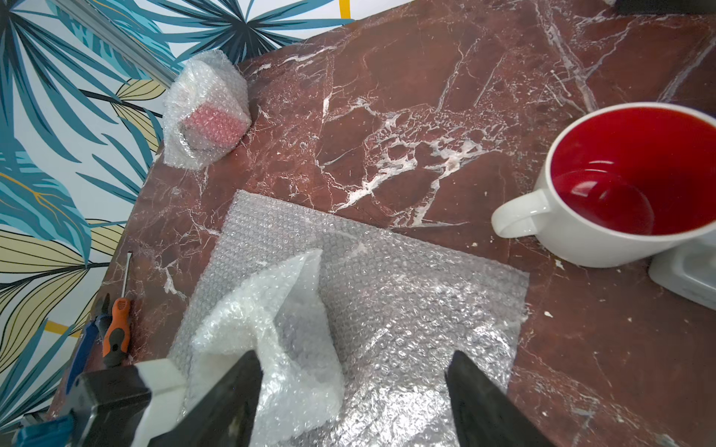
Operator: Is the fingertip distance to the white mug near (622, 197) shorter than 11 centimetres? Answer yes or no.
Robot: no
